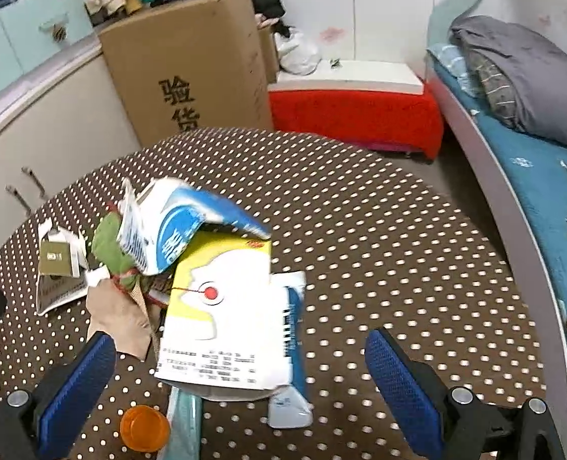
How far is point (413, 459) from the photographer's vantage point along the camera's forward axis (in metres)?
0.129

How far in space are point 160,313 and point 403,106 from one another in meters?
1.290

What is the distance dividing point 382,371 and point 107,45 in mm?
1075

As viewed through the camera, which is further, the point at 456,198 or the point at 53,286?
the point at 456,198

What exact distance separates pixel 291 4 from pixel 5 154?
133.2 centimetres

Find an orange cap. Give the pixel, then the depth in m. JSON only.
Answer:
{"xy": [144, 428], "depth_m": 0.142}

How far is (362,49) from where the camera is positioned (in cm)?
133.6

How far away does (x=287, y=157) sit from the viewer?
0.316 m

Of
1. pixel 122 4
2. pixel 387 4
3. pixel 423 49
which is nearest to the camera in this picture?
pixel 122 4

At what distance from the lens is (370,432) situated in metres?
0.145

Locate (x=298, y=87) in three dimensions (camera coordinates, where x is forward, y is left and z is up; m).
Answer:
(1.232, -0.077, 0.606)

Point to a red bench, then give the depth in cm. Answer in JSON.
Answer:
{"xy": [355, 110], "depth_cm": 123.5}

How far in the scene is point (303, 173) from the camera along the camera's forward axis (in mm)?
295

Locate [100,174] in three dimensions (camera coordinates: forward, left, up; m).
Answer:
(0.336, 0.225, 0.072)

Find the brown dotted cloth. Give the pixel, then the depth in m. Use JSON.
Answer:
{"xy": [391, 246], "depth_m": 0.230}

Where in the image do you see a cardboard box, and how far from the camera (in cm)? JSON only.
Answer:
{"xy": [189, 65], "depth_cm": 81.5}

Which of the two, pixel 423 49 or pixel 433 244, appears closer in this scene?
pixel 433 244

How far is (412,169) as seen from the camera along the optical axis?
136.6cm

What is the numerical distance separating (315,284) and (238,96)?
2.773 feet

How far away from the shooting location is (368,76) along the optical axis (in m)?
1.217

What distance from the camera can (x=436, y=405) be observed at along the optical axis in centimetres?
6.6
